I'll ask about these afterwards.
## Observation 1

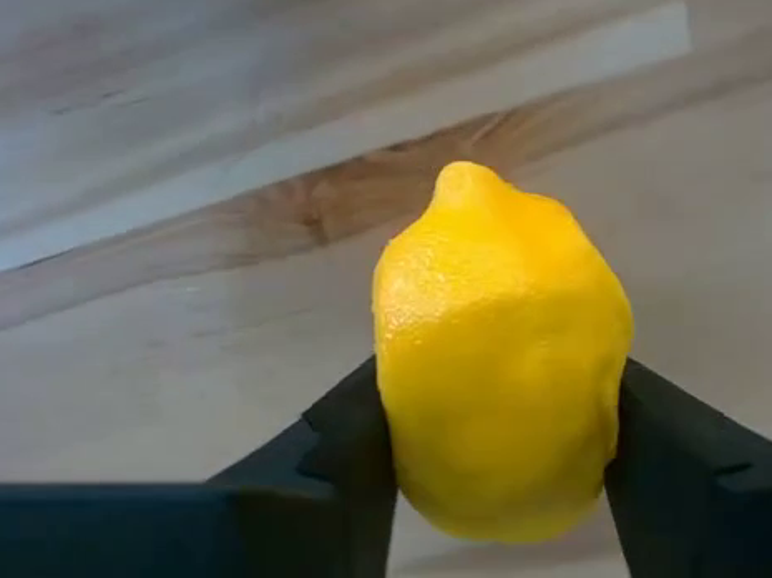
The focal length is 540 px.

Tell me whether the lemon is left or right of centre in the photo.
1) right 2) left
1
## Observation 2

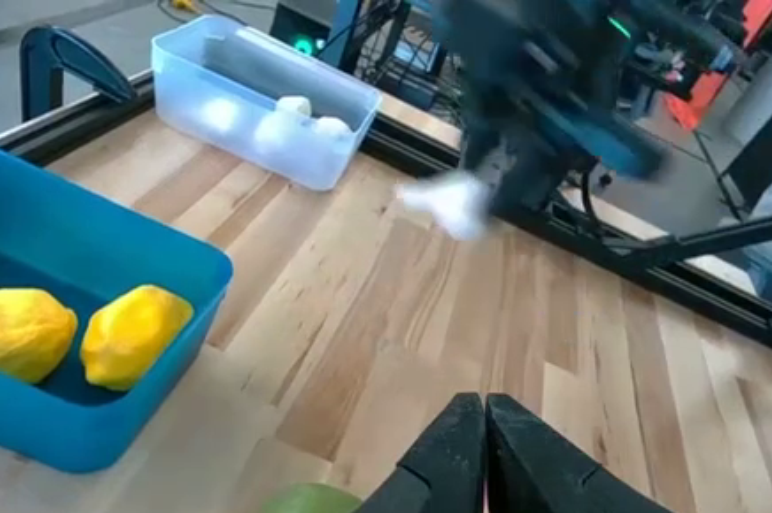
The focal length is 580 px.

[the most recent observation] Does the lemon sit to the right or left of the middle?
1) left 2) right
1
